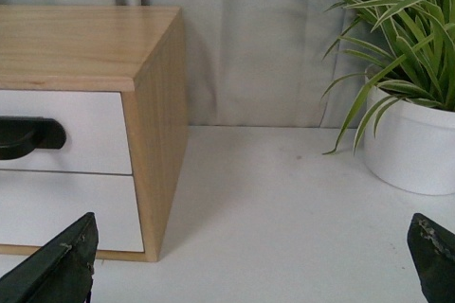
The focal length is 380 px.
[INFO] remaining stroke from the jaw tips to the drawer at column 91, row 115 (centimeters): 19.5
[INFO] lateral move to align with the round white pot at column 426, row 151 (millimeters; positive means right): 248
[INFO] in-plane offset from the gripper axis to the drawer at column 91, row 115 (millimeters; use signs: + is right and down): -108, 68
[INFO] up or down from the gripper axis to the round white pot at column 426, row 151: down
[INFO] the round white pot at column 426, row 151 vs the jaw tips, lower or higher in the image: higher
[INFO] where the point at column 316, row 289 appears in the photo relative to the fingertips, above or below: below
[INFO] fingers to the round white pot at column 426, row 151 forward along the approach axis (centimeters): 31.2
